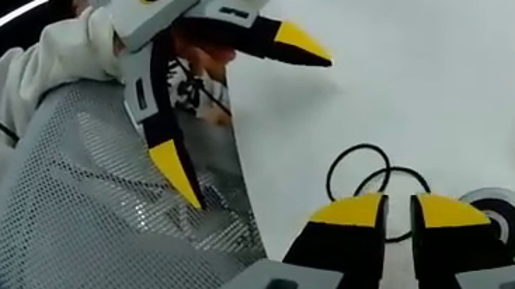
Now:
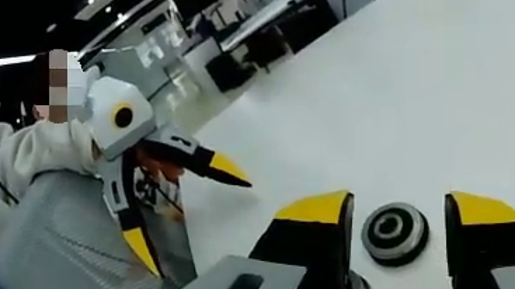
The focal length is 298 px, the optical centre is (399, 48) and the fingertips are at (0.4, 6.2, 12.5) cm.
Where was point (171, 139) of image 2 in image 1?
[220, 12]
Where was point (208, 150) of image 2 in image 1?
[272, 21]
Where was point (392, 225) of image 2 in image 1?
out of view
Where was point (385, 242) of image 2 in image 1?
out of view
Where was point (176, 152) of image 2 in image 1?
[226, 27]
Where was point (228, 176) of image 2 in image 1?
[298, 52]
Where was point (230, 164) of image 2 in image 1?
[302, 37]
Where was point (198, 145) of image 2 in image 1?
[258, 15]
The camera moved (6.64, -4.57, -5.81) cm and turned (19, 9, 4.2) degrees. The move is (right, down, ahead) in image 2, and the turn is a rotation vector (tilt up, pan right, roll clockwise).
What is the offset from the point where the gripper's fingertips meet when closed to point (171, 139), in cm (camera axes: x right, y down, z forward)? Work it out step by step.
Same point in image 1: (220, 12)
Lens distortion: too large to triangulate
Depth by eye ≈ 23.2 cm
Right of the camera ≈ -23.6 cm
Down from the camera ≈ 9.4 cm
From the fingertips = (right, down, depth) − fingertips = (-23.6, 9.4, 23.2) − (0.4, 6.2, 12.5) = (-24.0, 3.2, 10.7) cm
Between the fingers? no
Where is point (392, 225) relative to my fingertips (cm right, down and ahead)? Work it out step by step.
Same point in image 1: out of view, so can't triangulate
Depth by eye ≈ 16.0 cm
Right of the camera ≈ -0.5 cm
Down from the camera ≈ 10.8 cm
From the fingertips = (right, down, depth) − fingertips = (-0.5, 10.8, 16.0) − (0.4, 6.2, 12.5) = (-0.9, 4.6, 3.5) cm
Between the fingers? no
